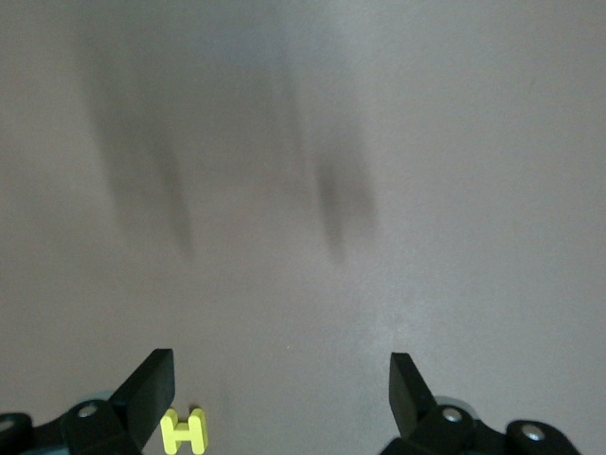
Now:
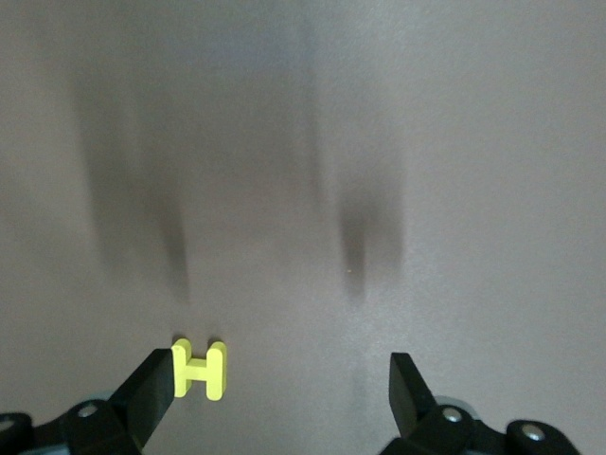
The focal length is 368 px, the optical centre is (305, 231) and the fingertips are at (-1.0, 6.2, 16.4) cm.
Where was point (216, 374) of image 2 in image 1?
[197, 435]
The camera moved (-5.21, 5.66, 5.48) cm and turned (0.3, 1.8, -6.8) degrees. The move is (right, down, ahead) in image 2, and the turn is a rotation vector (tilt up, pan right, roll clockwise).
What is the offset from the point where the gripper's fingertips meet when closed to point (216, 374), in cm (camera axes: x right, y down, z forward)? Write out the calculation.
Same point in image 1: (197, 435)
Lens distortion: small
With the camera's turn undone = (197, 435) rotated by (-0.3, -1.8, 6.8) degrees = (160, 425)
Disparity in x = 160 - 216 = -56 px
Pixels from centre = 160 - 305 = -145 px
Depth = (focal length * move right - pixels from centre * move ahead) / disparity = (368 * (-5.21) - (-145) * 5.48) / (-56) = (-1917.28 - (-794.6)) / (-56) = -1122.68 / (-56) = 20.0 cm
Right of the camera = (x - centre x) * depth / focal length = (216 - 305) * 20.0 / 368 = -4.8 cm
Down from the camera = (y - centre y) * depth / focal length = (374 - 231) * 20.0 / 368 = 7.8 cm
From the fingertips = (right, down, depth) - fingertips = (-4.8, 7.8, 20.0) - (-1.0, 6.2, 16.4) = (-3.8, 1.6, 3.6) cm
Between the fingers? no
